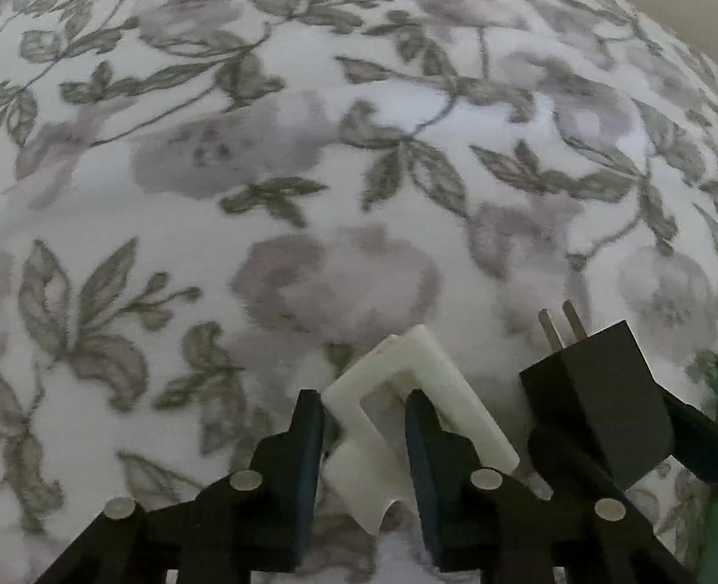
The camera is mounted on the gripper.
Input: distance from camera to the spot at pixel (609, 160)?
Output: 6.7 inches.
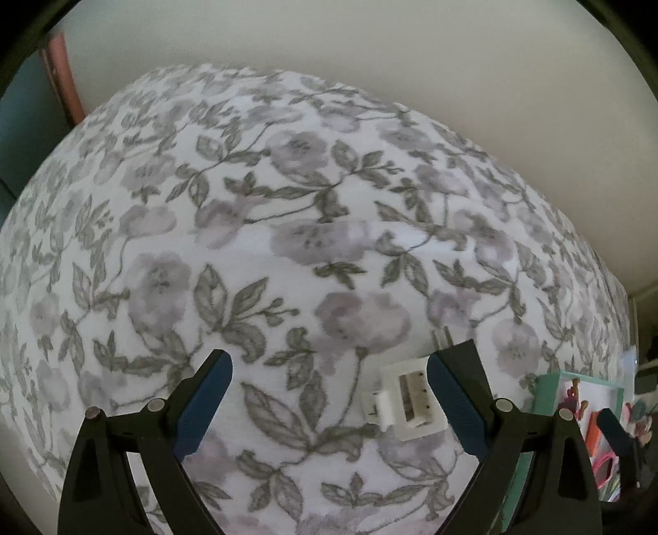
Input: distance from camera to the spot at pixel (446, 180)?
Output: 9.7 inches.
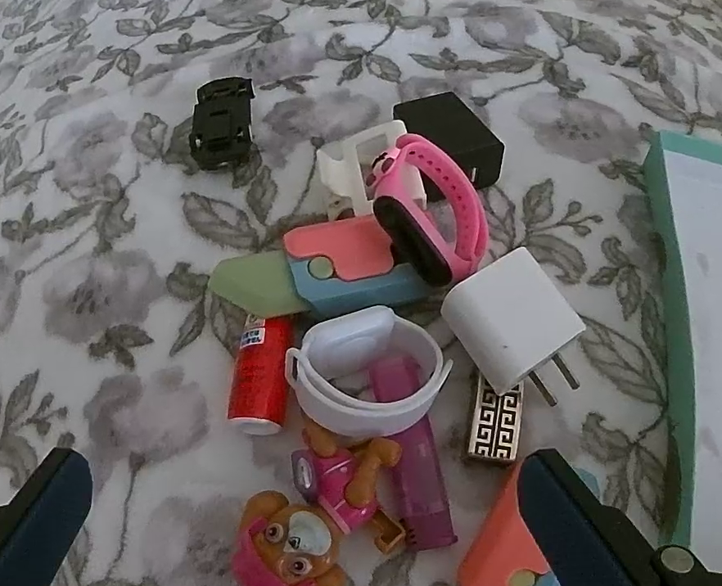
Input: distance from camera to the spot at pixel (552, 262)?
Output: 9.3 inches.
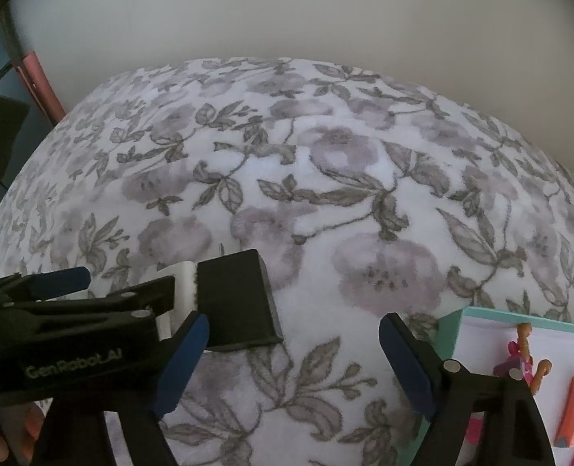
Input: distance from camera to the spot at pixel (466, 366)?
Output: 4.3 inches.
